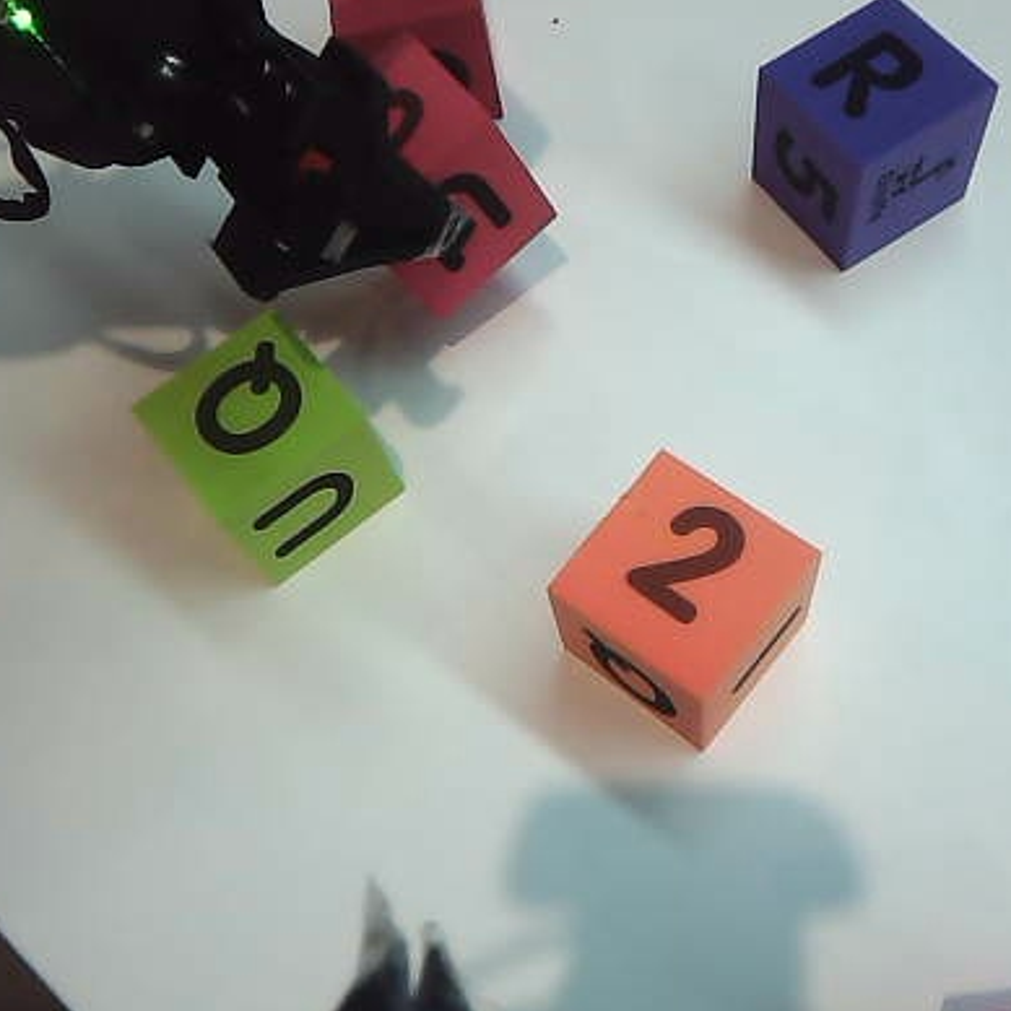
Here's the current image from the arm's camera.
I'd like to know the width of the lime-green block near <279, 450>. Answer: 4.9 centimetres
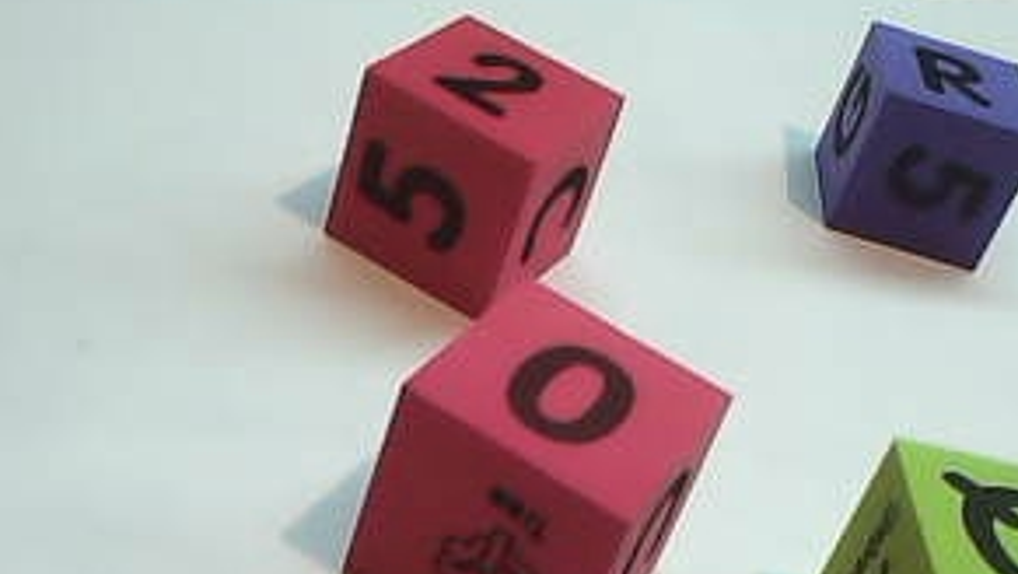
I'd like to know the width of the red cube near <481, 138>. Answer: 6.6 centimetres
